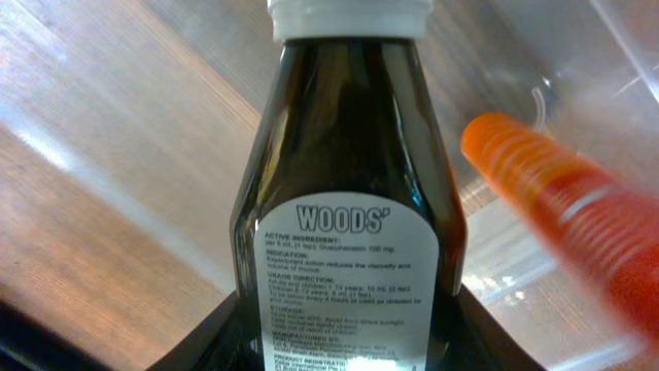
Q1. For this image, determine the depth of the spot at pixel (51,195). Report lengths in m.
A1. 0.21 m.

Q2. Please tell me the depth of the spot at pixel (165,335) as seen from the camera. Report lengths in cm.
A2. 25 cm.

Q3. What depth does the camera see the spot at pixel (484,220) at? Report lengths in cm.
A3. 20 cm.

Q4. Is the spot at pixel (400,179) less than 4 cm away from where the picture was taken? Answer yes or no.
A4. No.

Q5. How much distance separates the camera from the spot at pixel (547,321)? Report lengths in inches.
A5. 9 in.

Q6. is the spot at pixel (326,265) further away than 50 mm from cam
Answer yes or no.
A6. Yes.

